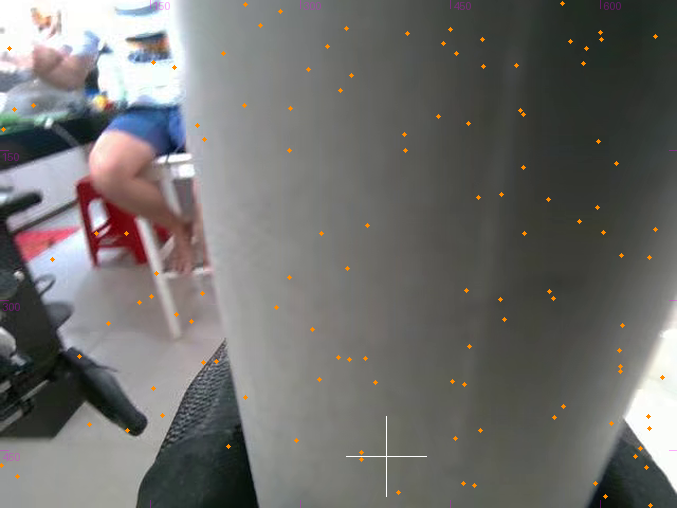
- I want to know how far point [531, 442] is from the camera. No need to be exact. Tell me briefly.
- Point [531, 442] sits about 0.06 metres away.
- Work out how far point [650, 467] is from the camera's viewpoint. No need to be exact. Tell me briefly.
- I'd estimate 0.07 metres.
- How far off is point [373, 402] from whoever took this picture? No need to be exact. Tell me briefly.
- 0.06 metres.
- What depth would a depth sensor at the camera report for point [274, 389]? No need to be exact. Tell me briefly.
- Approximately 0.06 metres.
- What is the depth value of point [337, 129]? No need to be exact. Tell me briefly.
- 0.05 metres.
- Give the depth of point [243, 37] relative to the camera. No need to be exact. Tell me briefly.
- Looks like 0.05 metres.
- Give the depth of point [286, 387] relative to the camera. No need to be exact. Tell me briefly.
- Approximately 0.06 metres.
